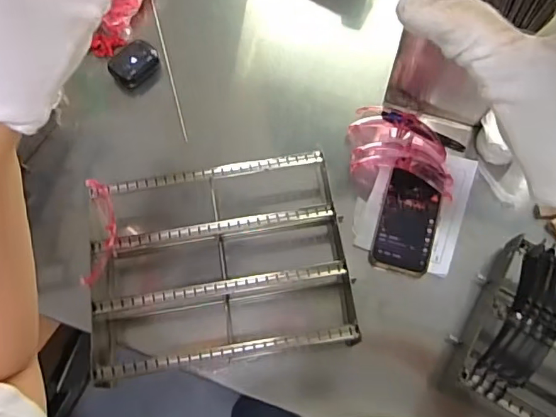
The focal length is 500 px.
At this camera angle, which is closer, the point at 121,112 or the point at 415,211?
the point at 415,211

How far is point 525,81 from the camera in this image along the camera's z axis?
194 mm

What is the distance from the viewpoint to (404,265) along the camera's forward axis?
0.643 m

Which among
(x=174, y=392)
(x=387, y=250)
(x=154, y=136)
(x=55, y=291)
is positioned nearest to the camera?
(x=387, y=250)

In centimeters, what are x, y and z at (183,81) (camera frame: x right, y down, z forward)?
(-14.5, -19.4, 76.7)

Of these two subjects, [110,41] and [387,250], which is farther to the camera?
[110,41]

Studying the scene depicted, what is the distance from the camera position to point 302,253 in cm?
77.5

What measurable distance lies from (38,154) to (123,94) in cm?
15.2

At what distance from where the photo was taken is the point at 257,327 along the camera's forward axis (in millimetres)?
656

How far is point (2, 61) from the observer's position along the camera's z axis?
0.189 meters

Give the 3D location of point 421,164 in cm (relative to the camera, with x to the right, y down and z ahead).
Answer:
(19.5, -6.0, 67.9)

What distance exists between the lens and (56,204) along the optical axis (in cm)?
78.3

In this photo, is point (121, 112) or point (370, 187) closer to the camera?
point (370, 187)

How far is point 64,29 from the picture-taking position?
0.649ft

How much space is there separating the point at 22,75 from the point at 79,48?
26 mm

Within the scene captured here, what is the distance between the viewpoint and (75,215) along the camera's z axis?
0.808m

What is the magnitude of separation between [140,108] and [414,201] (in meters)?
0.429

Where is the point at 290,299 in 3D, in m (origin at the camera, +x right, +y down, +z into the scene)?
(0.016, 0.120, 0.659)

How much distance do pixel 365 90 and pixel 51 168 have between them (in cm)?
49.0

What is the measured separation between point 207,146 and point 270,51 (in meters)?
0.186

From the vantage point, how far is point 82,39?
0.208 metres

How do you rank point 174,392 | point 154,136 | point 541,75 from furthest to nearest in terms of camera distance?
1. point 174,392
2. point 154,136
3. point 541,75

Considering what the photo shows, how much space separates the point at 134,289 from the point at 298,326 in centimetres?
23.9
